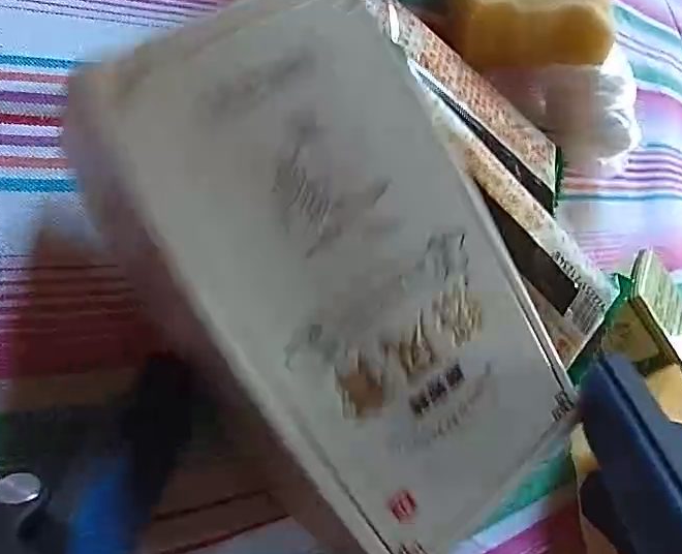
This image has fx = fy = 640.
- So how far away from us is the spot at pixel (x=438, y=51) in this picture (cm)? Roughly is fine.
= 19
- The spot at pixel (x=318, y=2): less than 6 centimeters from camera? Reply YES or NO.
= NO
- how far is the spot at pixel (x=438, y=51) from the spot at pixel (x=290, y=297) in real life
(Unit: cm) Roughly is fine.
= 13
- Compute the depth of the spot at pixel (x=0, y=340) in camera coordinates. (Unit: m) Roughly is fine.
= 0.11
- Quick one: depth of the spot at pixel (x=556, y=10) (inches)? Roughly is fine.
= 8
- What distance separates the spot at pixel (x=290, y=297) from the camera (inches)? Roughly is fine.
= 4
